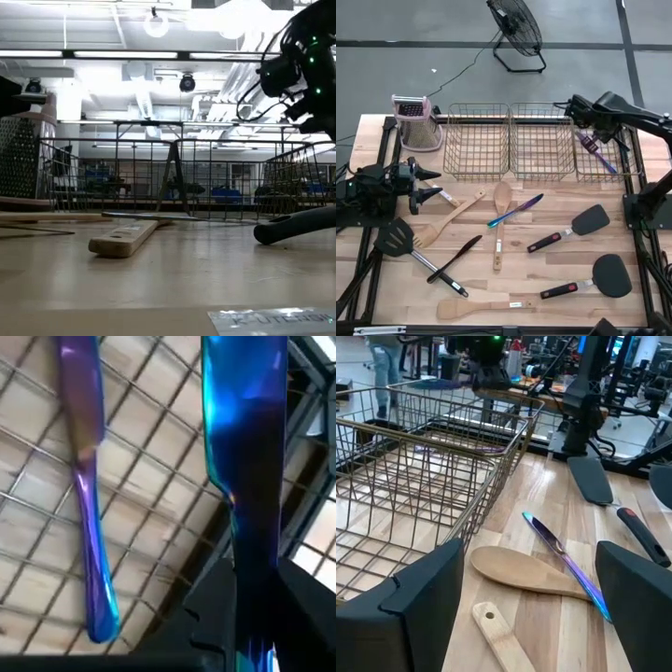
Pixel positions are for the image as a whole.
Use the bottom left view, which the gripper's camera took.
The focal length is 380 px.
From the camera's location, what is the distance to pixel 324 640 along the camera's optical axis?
58 millimetres

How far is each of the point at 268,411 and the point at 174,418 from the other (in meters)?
0.15

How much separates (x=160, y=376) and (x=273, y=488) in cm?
15.0

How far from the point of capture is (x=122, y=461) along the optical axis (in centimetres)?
22.5

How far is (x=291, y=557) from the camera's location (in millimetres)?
279

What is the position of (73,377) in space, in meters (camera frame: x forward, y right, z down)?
(0.196, -0.046, -0.063)

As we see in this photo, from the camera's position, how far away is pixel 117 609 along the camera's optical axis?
0.815 ft

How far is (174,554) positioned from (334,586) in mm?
193

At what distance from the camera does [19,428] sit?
0.644 feet

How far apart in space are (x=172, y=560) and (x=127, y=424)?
100 millimetres

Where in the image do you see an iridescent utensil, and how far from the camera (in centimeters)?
(244, 437), 8.5 centimeters

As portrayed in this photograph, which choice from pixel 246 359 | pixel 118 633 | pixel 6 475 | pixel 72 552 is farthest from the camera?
pixel 118 633

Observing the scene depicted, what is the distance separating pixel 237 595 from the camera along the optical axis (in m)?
0.08

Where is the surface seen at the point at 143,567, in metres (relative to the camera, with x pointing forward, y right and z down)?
(0.257, -0.015, 0.042)

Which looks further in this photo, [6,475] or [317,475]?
[317,475]

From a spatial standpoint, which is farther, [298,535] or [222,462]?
[298,535]

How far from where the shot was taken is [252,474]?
87 mm

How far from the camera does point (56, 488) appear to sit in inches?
8.42
